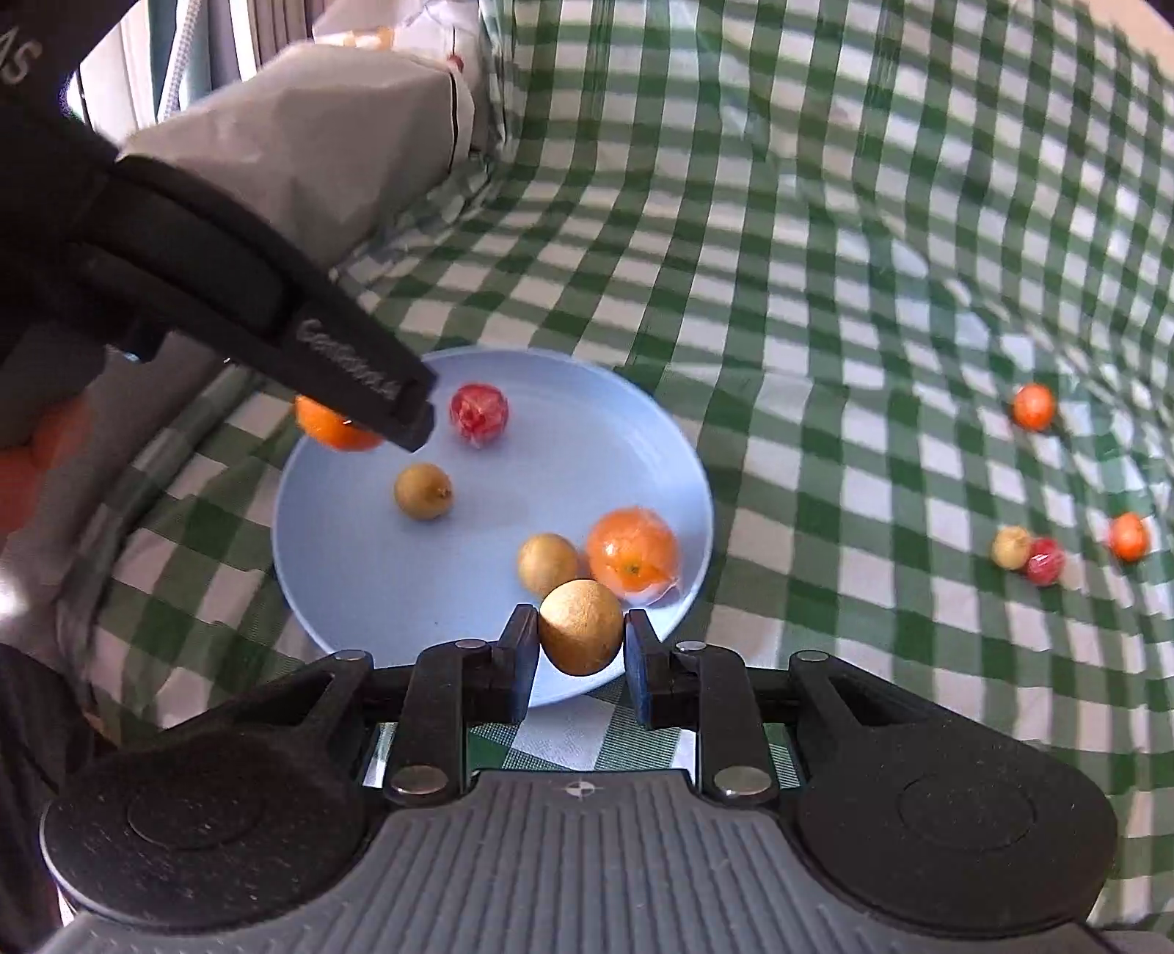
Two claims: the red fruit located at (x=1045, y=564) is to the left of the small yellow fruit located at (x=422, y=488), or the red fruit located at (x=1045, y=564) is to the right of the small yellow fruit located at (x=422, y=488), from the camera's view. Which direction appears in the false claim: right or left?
left

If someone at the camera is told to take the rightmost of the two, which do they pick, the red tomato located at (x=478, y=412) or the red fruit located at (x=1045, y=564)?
the red fruit

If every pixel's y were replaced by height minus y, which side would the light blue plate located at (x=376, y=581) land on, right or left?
left

